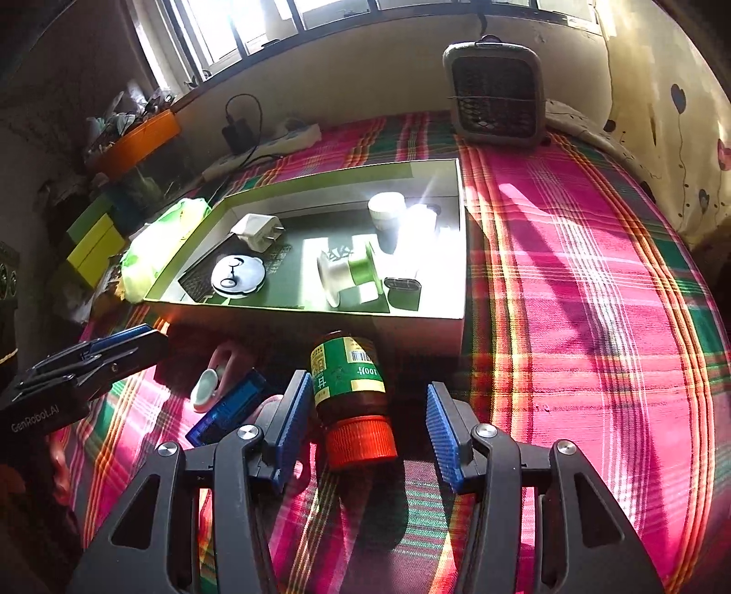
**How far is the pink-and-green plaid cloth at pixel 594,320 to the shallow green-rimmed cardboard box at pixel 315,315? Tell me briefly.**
15.2 centimeters

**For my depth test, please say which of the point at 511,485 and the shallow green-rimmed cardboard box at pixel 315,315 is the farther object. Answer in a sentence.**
I'd go with the shallow green-rimmed cardboard box at pixel 315,315.

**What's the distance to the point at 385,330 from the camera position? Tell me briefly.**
12.4 centimeters or so.

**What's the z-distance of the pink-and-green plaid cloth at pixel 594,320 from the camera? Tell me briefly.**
Close to 11.9 centimeters.

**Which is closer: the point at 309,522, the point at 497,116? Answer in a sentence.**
The point at 309,522 is closest.

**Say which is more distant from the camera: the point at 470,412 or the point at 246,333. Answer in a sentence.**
The point at 246,333 is further away.

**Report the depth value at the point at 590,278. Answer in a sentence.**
It's about 13.4 centimeters away.

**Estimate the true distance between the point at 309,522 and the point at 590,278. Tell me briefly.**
roughly 20.7 centimeters

